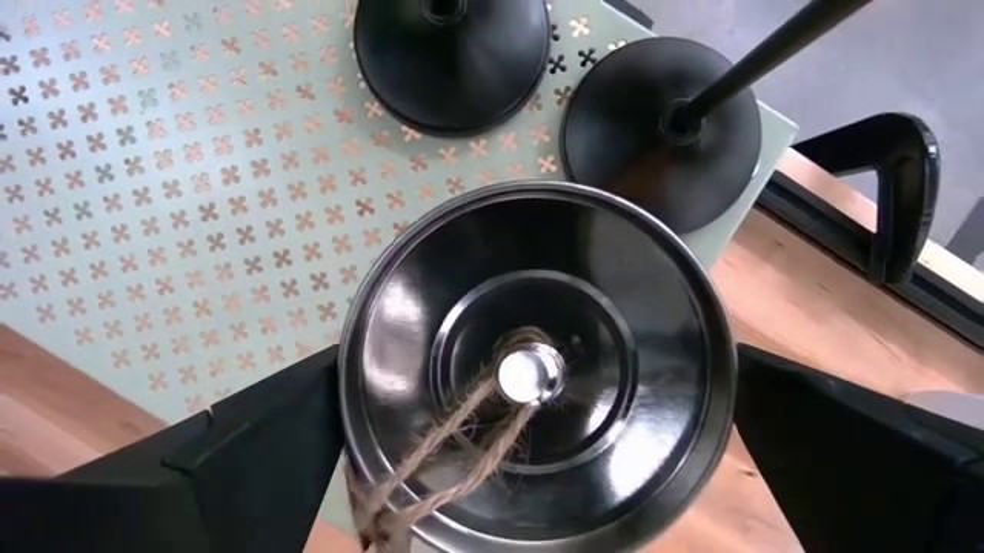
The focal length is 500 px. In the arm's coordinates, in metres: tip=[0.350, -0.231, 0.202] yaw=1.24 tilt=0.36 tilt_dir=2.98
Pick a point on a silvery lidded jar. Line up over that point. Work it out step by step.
Silvery lidded jar: at (531, 377)
Going straight down, the gripper lands at: (549, 361)
Offset right in the picture ~ -0.004 m
Offset up in the picture ~ 0.002 m
Picture right, in the arm's axes = (cos(yaw), sin(yaw)) = (cos(1.24), sin(1.24)) = (0.325, 0.946)
Picture up, in the arm's axes = (-sin(yaw), cos(yaw)) = (-0.946, 0.325)
Move = offset right * picture right + offset up * picture up = -0.004 * (0.325, 0.946) + 0.002 * (-0.946, 0.325) = (-0.003, -0.003) m
New position = tip + move = (0.350, -0.231) + (-0.003, -0.003) = (0.347, -0.234) m
Distance to move = sqrt((-0.003)**2 + (-0.003)**2) = 0.004 m
Lined up to begin with (within 0.02 m)? 0.004 < 0.02, so yes
